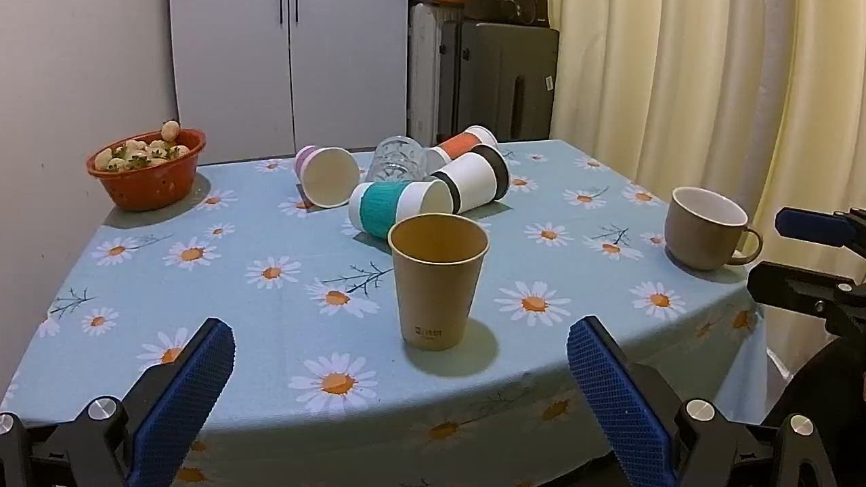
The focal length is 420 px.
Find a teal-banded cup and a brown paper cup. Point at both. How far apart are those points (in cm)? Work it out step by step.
Teal-banded cup: pixel (376, 206), depth ≈ 42.0 cm
Brown paper cup: pixel (448, 280), depth ≈ 26.7 cm
Difference in the image plane ≈ 7.3 cm
Depth difference = 42.0 - 26.7 = 15.3 cm
Total distance = √(difference in the image plane² + depth difference²) = √(7.3² + 15.3²) = 17.0 cm
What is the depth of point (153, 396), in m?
0.071
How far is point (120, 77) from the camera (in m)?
1.030
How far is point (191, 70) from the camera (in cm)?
151.6
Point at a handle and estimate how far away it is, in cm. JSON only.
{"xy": [745, 259], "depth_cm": 37.7}
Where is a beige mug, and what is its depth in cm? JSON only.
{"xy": [704, 225], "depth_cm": 35.4}
